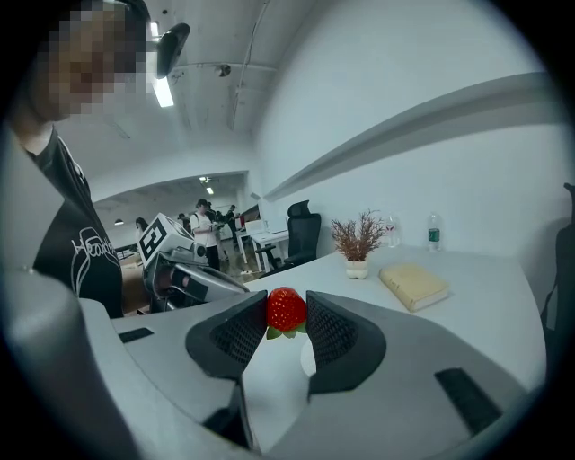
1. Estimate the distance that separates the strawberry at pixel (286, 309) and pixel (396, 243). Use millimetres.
Approximately 950 millimetres
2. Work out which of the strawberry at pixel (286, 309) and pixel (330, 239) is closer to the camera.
The strawberry at pixel (286, 309)
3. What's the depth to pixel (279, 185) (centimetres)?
Approximately 190.6 centimetres
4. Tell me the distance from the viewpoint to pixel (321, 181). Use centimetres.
Approximately 131.1 centimetres
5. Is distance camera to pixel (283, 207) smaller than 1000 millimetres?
No
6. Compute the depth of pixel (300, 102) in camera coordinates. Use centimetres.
Approximately 106.9 centimetres
